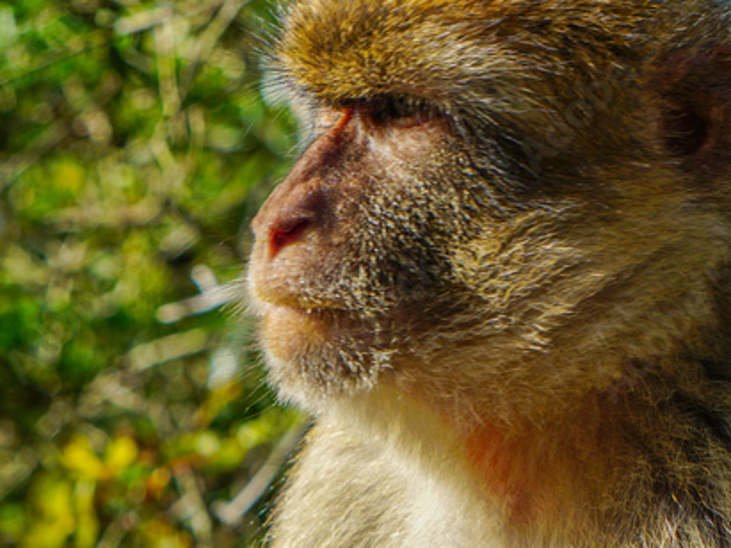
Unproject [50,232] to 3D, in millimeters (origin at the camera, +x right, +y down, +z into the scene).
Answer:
(-1047, -136, 5210)

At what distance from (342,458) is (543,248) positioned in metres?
0.78

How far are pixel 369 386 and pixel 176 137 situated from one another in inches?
74.9

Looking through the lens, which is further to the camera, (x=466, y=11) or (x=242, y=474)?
(x=242, y=474)

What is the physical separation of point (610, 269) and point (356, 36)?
1.81 ft

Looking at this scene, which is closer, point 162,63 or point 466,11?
point 466,11

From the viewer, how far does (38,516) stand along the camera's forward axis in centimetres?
435

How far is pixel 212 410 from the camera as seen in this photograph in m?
4.11

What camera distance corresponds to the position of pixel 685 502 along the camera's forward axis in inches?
88.1

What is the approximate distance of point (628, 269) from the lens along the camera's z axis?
231 centimetres

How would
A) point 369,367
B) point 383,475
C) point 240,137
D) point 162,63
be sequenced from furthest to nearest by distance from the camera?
1. point 240,137
2. point 162,63
3. point 383,475
4. point 369,367

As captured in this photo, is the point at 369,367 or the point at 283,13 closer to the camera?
the point at 369,367

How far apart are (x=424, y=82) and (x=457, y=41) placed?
81 millimetres

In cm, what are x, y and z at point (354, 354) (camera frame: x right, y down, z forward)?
(-2, 12, 231)

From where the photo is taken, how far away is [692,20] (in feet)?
8.07

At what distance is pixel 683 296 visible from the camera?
232cm

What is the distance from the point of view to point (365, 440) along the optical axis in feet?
9.20

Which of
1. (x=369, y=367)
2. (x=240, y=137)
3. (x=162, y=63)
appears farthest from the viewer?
(x=240, y=137)

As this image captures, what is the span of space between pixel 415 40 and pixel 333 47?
16cm

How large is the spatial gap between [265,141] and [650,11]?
246cm

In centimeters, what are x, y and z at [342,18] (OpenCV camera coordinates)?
(-4, -41, 247)

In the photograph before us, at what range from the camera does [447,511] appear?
103 inches

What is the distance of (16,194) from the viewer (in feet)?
17.4
